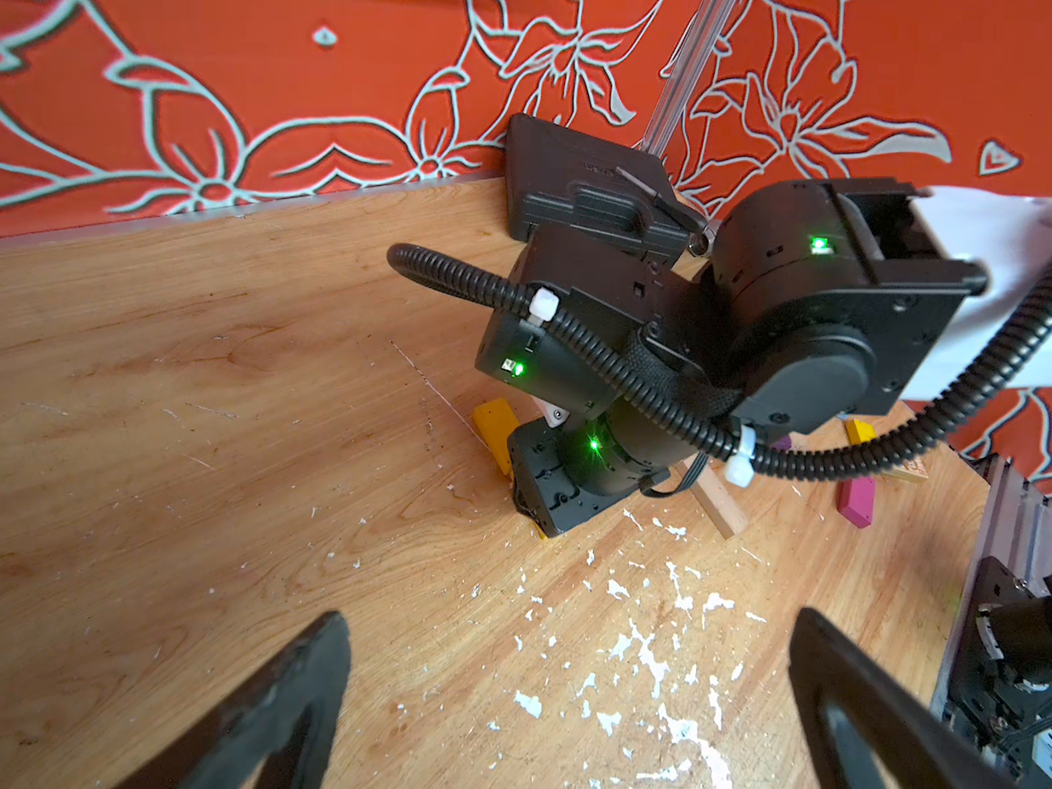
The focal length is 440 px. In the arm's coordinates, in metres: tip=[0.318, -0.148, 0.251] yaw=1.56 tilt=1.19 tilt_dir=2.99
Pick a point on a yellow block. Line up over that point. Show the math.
Yellow block: at (494, 417)
Spot straight below the gripper: (451, 724)
Offset right in the picture ≈ 0.002 m
Offset up in the picture ≈ 0.200 m
Picture right, in the arm's axes = (cos(yaw), sin(yaw)) = (cos(1.56), sin(1.56)) = (0.011, 1.000)
Picture up, in the arm's axes = (-sin(yaw), cos(yaw)) = (-1.000, 0.011)
Move = offset right * picture right + offset up * picture up = 0.002 * (0.011, 1.000) + 0.200 * (-1.000, 0.011) = (-0.200, 0.004) m
Target = tip + move = (0.318, -0.148) + (-0.200, 0.004) = (0.118, -0.144) m
Distance to move = sqrt((-0.200)^2 + 0.004^2) = 0.200 m
Lined up before moving (within 0.02 m)? 0.200 >= 0.02, so no
